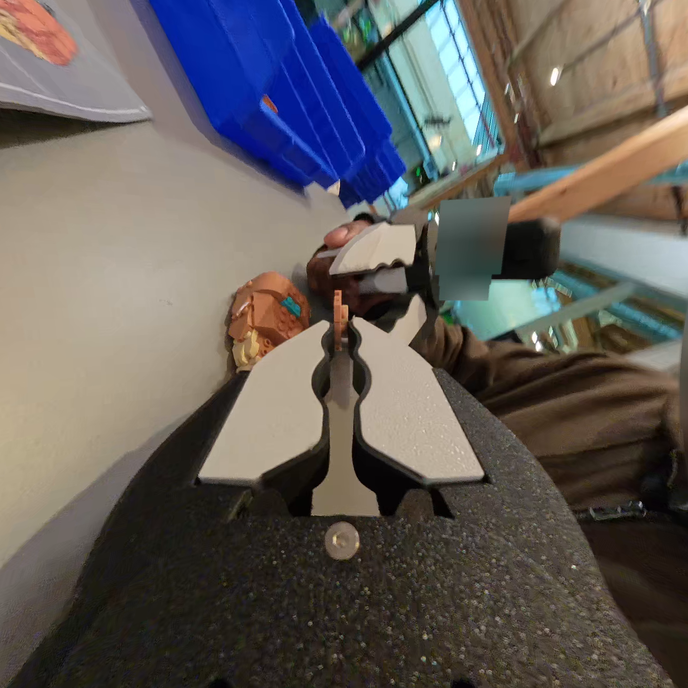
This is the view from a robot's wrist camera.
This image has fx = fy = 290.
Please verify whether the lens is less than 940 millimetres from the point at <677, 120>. No
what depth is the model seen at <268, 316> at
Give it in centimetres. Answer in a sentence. The depth of the model seen at <268, 316> is 17.3 centimetres.
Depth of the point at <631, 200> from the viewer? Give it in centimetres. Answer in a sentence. The range from the camera to the point at <631, 200> is 334.8 centimetres.
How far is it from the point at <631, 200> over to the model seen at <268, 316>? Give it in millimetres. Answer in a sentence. distance from the point at <631, 200> to the model seen at <268, 316> is roughly 4920 millimetres
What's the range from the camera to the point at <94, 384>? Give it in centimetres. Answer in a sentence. The camera sees the point at <94, 384> at a depth of 10.5 centimetres.
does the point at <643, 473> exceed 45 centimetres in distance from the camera No
